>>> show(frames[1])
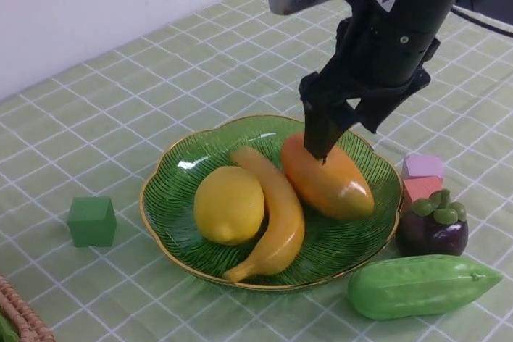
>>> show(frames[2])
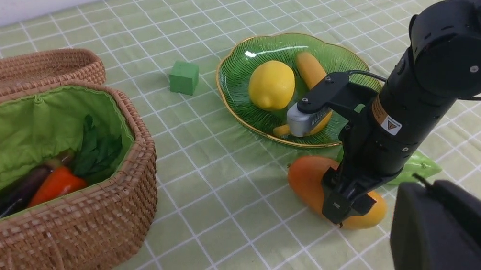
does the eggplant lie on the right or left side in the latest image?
Left
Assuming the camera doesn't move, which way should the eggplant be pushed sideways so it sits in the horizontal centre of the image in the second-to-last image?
Left
